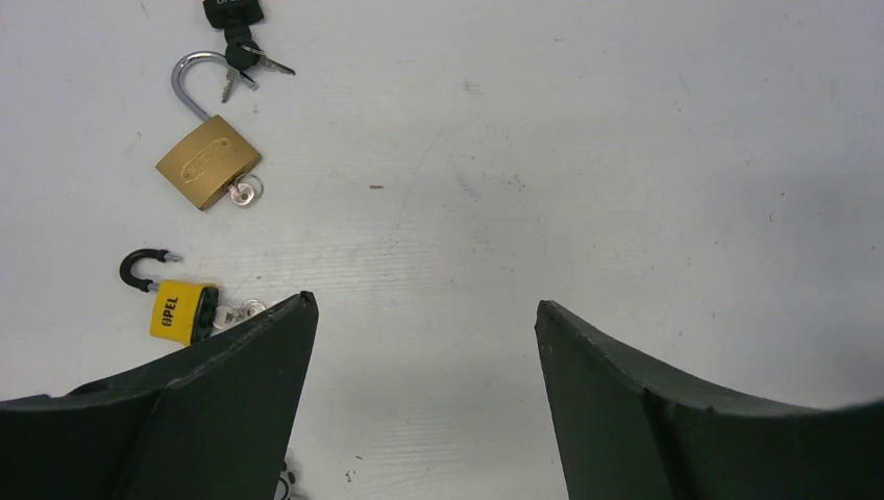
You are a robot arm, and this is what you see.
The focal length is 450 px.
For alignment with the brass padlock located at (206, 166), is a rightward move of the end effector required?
No.
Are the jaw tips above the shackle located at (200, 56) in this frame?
No.
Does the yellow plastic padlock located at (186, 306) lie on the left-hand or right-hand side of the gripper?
It's left for the yellow plastic padlock located at (186, 306).
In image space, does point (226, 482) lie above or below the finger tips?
Point (226, 482) appears below the finger tips in the camera image.
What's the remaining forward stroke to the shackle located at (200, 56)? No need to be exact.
Roughly 30 centimetres ahead of the tips.
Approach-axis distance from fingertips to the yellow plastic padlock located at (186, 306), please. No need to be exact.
Approx. 10 centimetres.
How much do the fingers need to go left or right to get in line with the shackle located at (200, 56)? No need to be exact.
It comes to 21 centimetres to the left.
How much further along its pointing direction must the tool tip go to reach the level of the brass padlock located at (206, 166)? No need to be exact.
Still 20 centimetres.
